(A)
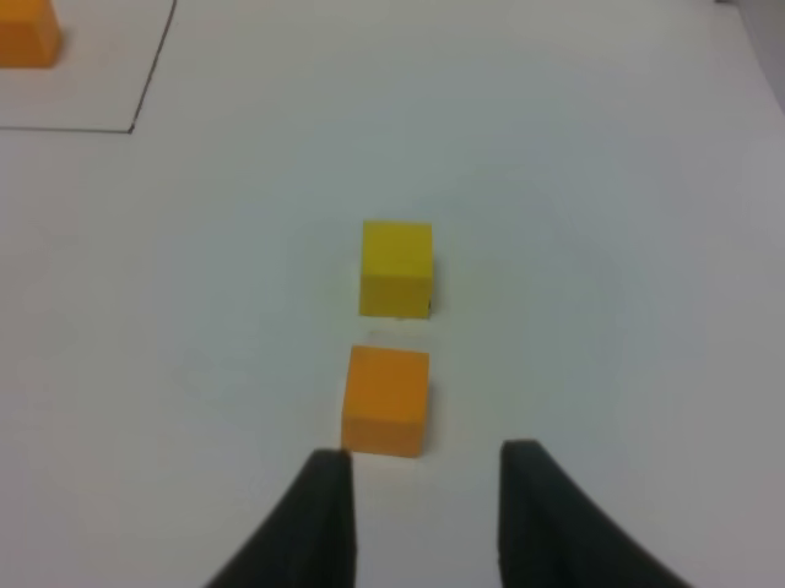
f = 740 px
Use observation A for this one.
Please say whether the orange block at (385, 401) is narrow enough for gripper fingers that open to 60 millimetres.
Yep.
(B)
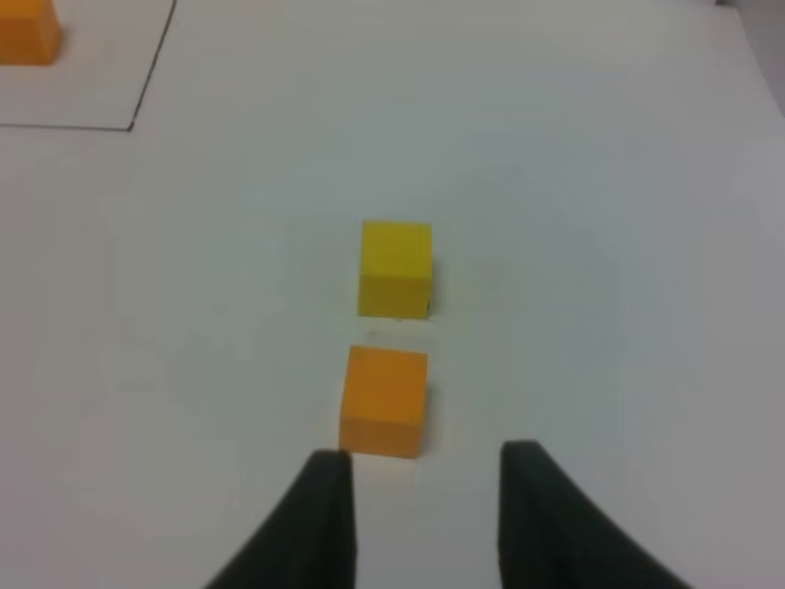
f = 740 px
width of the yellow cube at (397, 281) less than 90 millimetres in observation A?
Yep.
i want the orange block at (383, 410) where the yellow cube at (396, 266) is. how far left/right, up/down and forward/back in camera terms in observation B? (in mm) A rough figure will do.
7 millimetres right, 71 millimetres up, 55 millimetres forward.
